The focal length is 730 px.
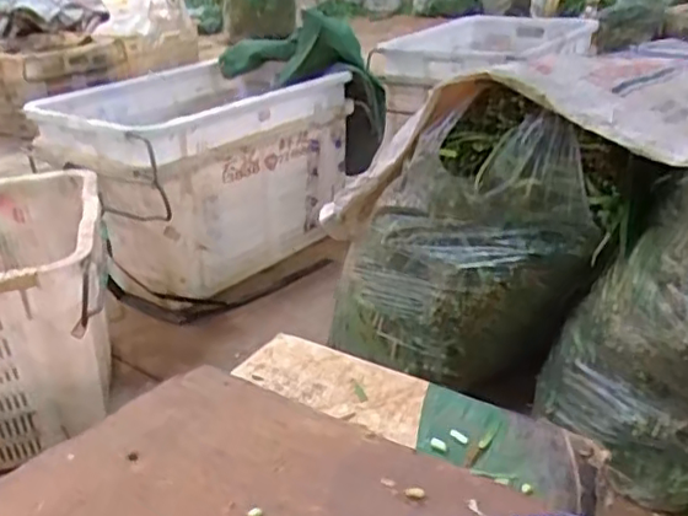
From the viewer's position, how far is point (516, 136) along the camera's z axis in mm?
964

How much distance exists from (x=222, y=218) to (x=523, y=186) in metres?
0.753

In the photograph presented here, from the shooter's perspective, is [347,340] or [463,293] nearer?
[463,293]

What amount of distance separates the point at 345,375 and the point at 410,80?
1.419m

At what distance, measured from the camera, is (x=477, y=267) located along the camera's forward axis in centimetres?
103.1

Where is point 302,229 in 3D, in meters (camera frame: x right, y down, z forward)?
(-0.099, -0.069, 1.759)

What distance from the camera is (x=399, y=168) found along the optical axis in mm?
1116

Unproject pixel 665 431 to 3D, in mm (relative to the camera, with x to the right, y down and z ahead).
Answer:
(412, 223, 938)

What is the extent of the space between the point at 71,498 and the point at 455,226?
65.0cm

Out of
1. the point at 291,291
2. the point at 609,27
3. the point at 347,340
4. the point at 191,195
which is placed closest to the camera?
the point at 347,340

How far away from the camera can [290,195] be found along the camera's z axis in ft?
5.583

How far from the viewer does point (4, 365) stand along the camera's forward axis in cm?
105.9

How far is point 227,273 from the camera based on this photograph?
159.7 centimetres

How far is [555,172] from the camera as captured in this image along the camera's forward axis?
961 millimetres

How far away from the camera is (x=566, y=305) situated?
108.2cm

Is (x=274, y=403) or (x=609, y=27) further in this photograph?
(x=609, y=27)

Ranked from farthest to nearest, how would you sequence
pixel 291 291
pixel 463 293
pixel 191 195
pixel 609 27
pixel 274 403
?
1. pixel 609 27
2. pixel 291 291
3. pixel 191 195
4. pixel 463 293
5. pixel 274 403

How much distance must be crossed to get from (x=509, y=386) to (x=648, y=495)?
0.936 ft

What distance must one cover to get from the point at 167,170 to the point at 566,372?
0.793 meters

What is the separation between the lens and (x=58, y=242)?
141.1 centimetres

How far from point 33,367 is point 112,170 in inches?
18.54

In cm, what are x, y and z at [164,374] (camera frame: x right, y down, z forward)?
(-33.7, 21.7, 136.8)
